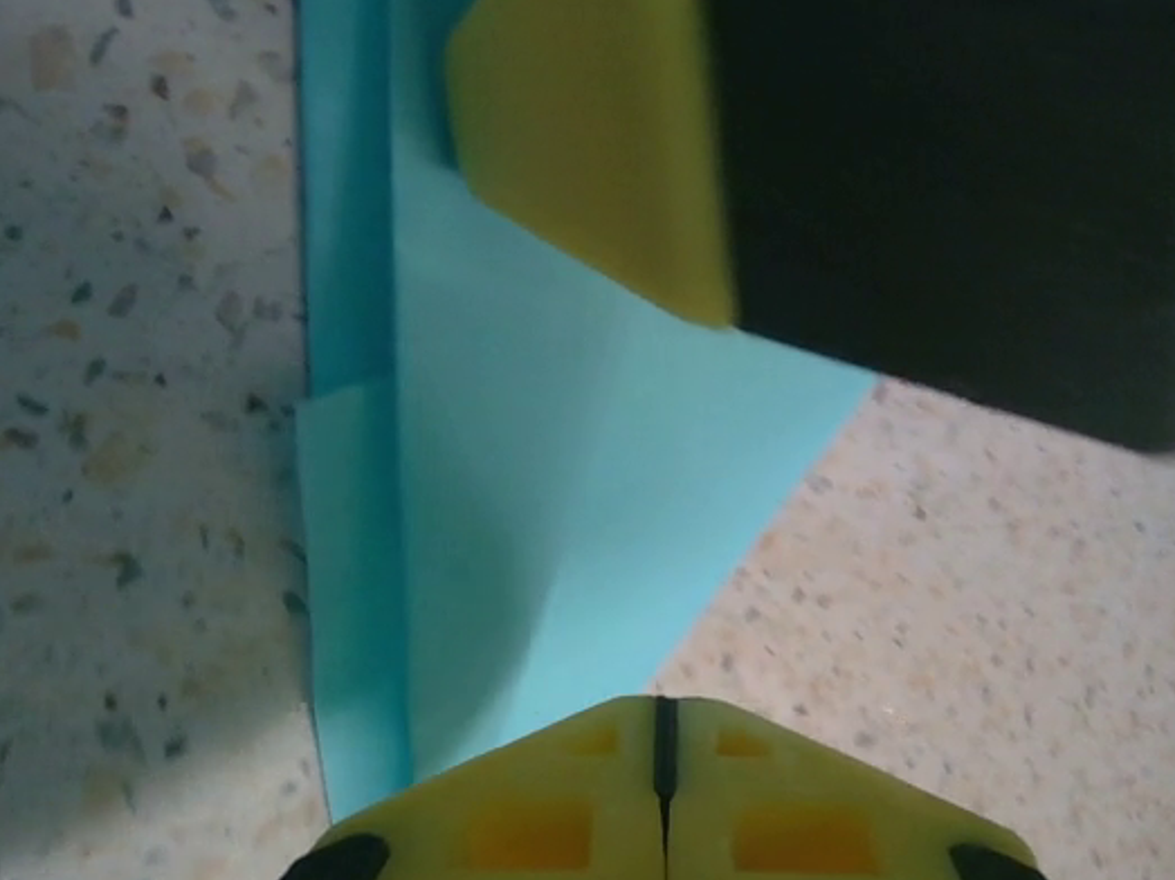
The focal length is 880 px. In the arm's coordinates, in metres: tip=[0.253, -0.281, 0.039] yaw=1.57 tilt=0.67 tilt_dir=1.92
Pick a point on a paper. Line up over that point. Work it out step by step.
Paper: pixel (594, 456)
Going straight down, the gripper lands at: (537, 635)
Gap right in the image ≈ 0.009 m
Gap up in the image ≈ 0.023 m
Image right, in the arm's axes = (cos(yaw), sin(yaw)) = (cos(1.57), sin(1.57)) = (0.001, 1.000)
Image up, in the arm's axes = (-sin(yaw), cos(yaw)) = (-1.000, 0.001)
Move = gap right × image right + gap up × image up = 0.009 × (0.001, 1.000) + 0.023 × (-1.000, 0.001) = (-0.023, 0.009) m
Target = tip + move = (0.253, -0.281) + (-0.023, 0.009) = (0.230, -0.272) m
Length of the move = √((-0.023)² + 0.009²) = 0.025 m
Lined up before the move (within 0.02 m)? 0.025 ≥ 0.02, so no
